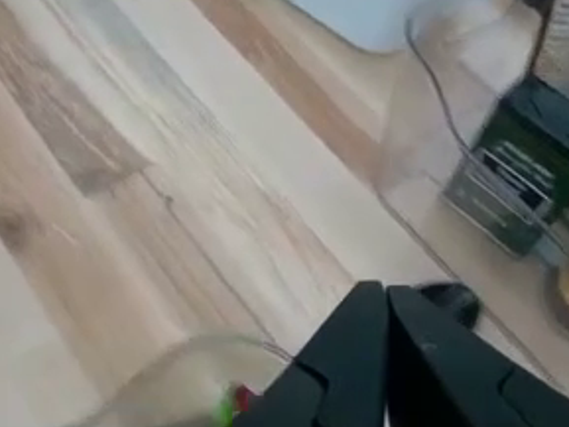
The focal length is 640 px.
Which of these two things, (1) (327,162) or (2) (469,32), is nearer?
(1) (327,162)

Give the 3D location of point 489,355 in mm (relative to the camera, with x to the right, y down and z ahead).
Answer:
(25, 17, 75)

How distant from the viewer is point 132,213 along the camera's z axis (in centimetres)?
33.6

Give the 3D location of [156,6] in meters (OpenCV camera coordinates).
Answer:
(-0.083, -0.136, 0.424)

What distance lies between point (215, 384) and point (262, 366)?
0.075 ft

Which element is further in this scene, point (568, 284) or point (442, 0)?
point (442, 0)

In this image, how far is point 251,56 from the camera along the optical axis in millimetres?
412

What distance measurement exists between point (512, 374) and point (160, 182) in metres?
0.295

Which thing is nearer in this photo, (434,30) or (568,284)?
(568,284)

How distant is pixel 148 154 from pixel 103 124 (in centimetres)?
3.2

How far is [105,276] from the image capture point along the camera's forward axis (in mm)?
315

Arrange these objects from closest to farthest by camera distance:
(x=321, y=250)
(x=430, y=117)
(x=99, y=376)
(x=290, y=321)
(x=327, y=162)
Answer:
(x=99, y=376) < (x=290, y=321) < (x=321, y=250) < (x=327, y=162) < (x=430, y=117)

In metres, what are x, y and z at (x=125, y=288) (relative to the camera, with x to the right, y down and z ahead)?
(-0.075, 0.036, 0.313)

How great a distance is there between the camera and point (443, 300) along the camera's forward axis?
30.8 cm

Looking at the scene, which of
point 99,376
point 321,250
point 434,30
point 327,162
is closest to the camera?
point 99,376

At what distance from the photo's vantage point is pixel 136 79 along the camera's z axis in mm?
387

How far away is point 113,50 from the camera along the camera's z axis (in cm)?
39.7

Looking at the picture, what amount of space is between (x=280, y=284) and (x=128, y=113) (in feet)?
0.447

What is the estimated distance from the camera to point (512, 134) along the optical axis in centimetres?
30.3

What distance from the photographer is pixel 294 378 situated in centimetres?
7.0

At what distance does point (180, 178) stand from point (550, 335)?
214 millimetres

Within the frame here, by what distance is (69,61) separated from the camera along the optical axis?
38.8 cm

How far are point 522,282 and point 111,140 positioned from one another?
0.239 metres
